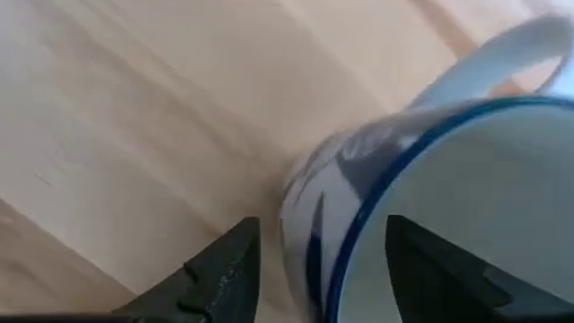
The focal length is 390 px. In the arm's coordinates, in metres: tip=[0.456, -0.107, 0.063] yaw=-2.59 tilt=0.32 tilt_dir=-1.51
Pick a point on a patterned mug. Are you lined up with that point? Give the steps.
Patterned mug: at (544, 184)
Going straight down, the gripper lands at: (289, 196)
Offset right in the picture ≈ 0.054 m
Offset up in the picture ≈ 0.014 m
Picture right, in the arm's axes = (cos(yaw), sin(yaw)) = (cos(-2.59), sin(-2.59)) = (-0.852, -0.524)
Picture up, in the arm's axes = (-sin(yaw), cos(yaw)) = (0.524, -0.852)
Move = offset right * picture right + offset up * picture up = 0.054 * (-0.852, -0.524) + 0.014 * (0.524, -0.852) = (-0.039, -0.040) m
Goal = tip + move = (0.456, -0.107) + (-0.039, -0.040) = (0.417, -0.147) m
Length of the move = sqrt((-0.039)^2 + (-0.040)^2) = 0.056 m
Lined up (within 0.02 m)? 0.056 >= 0.02, so no
